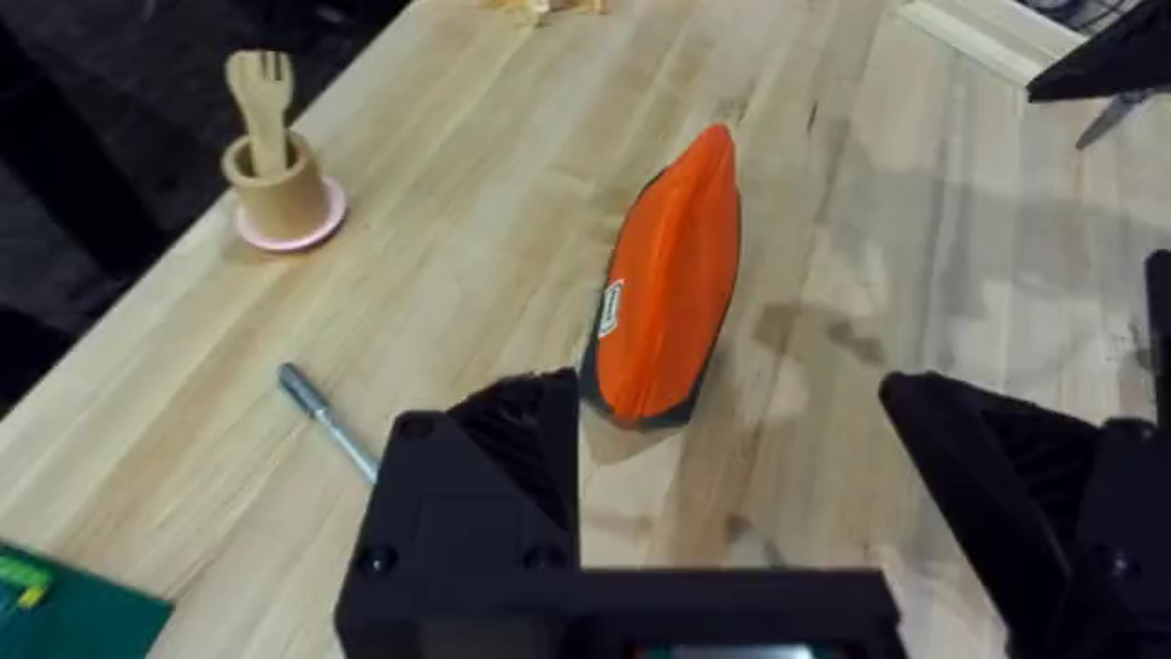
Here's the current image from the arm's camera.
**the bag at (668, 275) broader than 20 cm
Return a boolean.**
False

